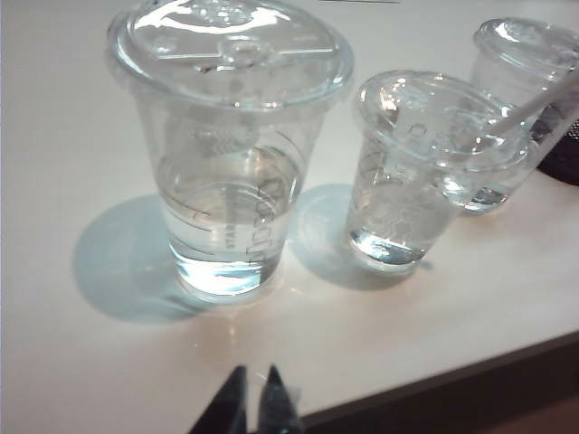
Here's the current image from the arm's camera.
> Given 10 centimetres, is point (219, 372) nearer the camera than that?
No.
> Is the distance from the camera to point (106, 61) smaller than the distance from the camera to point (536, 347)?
No.
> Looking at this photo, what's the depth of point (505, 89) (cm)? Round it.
~27 centimetres.
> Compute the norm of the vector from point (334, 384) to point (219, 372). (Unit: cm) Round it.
~6 centimetres.
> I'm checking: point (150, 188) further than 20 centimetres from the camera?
Yes.
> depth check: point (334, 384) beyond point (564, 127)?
No.
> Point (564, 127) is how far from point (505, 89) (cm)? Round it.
~5 centimetres.
